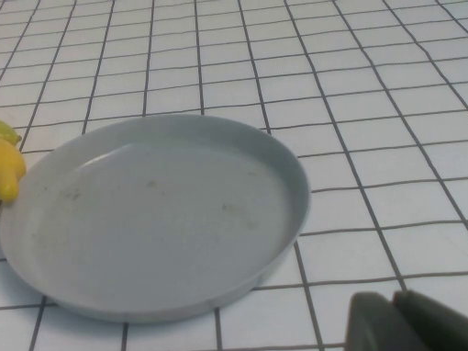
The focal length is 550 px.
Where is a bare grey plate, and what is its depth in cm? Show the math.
Location: (153, 211)
Opposite edges: (0, 241), (310, 197)
Span in the image = sqrt((310 - 0)^2 + (241 - 197)^2) = 313 px
Real span ≈ 18.6 cm
Depth = focal length * real span / span in the image = 550 * 18.6 / 313 = 32.7 cm
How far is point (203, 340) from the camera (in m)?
0.283
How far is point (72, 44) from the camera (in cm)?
59.6
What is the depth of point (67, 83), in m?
0.527
